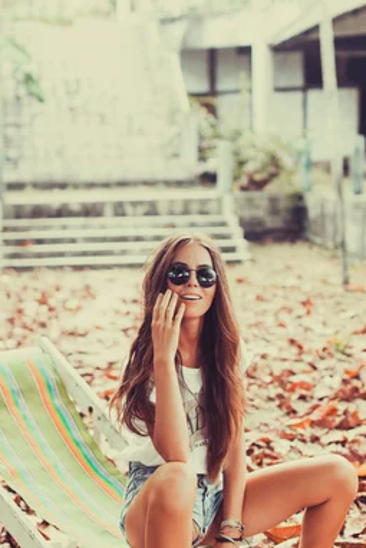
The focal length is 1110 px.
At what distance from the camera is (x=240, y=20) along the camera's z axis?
1578 centimetres

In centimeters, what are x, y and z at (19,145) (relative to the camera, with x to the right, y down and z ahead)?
(-211, -166, 1449)

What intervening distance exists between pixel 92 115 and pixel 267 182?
11.1 feet

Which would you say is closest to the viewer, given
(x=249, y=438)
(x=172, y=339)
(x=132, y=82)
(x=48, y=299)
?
(x=172, y=339)

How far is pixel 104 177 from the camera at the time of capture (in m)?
13.6

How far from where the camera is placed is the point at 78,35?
1748 cm

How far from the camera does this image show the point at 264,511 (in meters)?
2.62

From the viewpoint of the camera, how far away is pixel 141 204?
40.1ft

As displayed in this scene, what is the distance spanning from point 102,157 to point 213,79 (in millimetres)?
3986

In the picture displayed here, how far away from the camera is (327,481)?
2556 mm

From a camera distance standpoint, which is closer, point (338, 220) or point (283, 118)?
point (338, 220)

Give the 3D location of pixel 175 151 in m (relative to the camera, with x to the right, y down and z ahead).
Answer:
(-0.09, -1.59, 14.46)

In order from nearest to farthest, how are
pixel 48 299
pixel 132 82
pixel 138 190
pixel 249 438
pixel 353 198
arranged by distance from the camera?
pixel 249 438, pixel 48 299, pixel 353 198, pixel 138 190, pixel 132 82

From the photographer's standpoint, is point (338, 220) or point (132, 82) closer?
point (338, 220)

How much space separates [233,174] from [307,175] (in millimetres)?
946

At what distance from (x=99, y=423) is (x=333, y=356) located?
128 inches

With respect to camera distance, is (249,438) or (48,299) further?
(48,299)

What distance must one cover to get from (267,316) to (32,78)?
703 centimetres

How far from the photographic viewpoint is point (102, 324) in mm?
7501

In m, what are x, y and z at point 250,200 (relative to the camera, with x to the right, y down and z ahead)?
(0.76, -0.83, 12.57)

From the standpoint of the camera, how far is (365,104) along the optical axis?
603 inches

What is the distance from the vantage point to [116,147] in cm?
1456

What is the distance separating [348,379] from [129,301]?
135 inches
